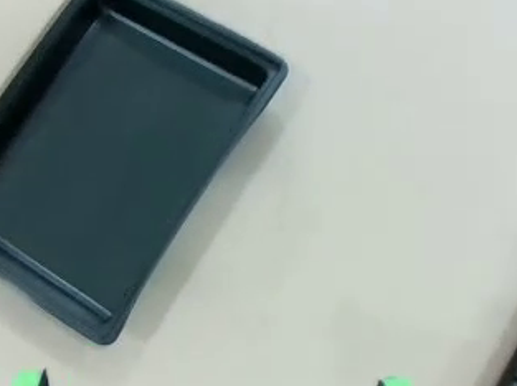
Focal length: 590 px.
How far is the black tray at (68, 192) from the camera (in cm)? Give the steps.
Physical span ~ 18.7 cm
Opposite edges: (14, 282), (189, 11)
Apparent span = sqrt((189 - 14)**2 + (282 - 11)**2) = 323 px
Distance from the camera = focal length * physical span / apparent span = 590 * 18.7 / 323 = 34.2 cm
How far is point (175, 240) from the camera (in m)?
0.34
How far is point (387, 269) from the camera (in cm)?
33.4
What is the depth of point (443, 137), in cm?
34.6
